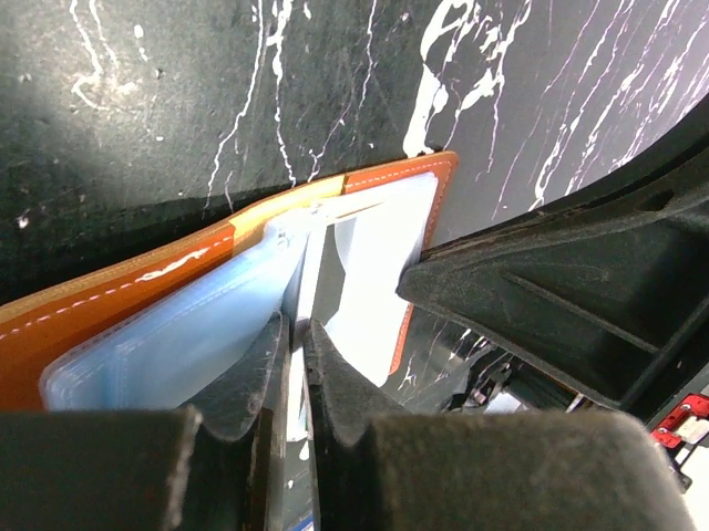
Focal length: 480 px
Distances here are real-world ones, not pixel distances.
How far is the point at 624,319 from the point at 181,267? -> 5.4 in or so.
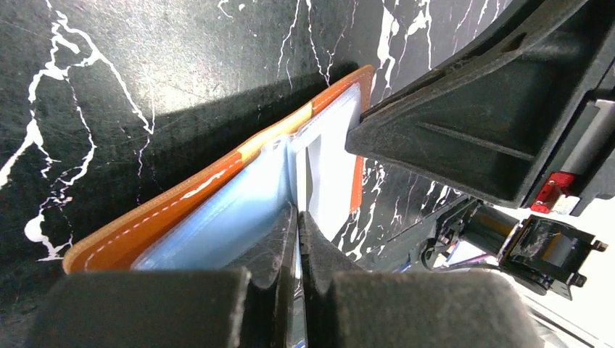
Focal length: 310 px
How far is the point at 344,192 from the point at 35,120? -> 5.7 in or so.
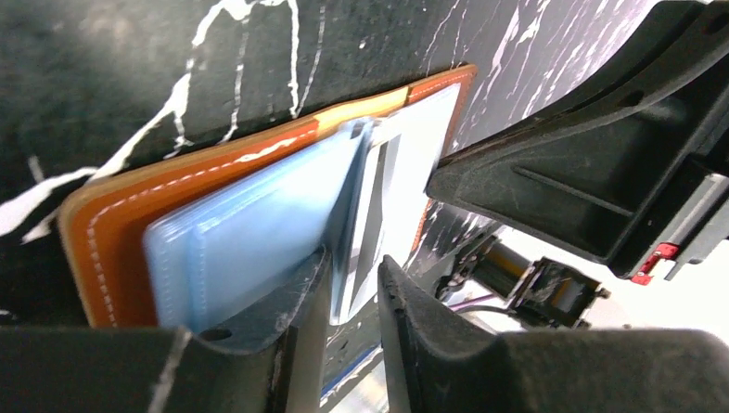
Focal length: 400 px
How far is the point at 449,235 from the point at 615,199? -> 7.2 in or so.
